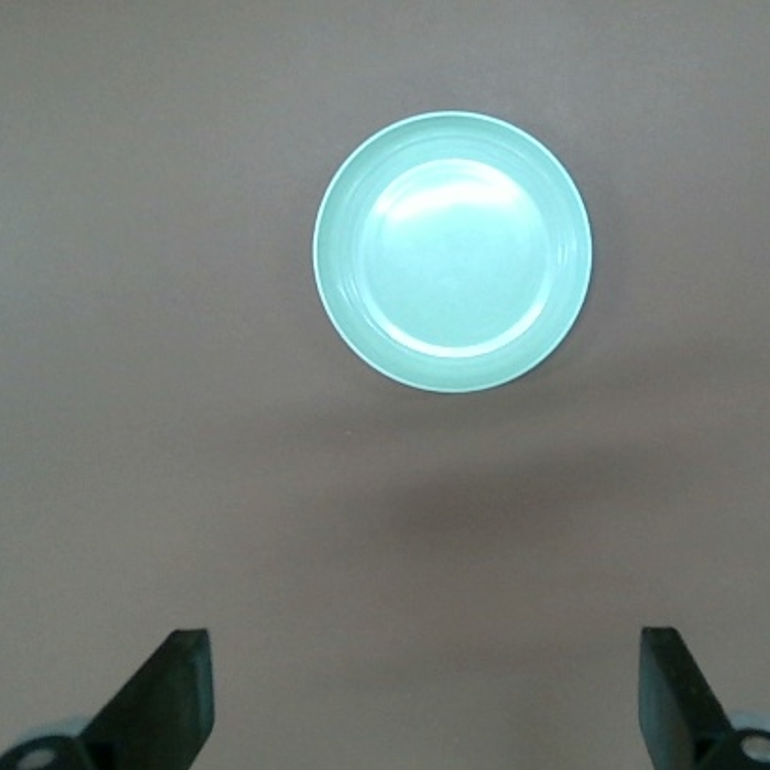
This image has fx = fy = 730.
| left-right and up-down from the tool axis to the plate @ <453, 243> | left by 0.2 inches, then up by 4.8 inches |
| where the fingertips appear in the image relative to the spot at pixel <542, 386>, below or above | below |
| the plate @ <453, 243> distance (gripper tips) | 15.6 inches |
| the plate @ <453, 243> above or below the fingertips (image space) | above |
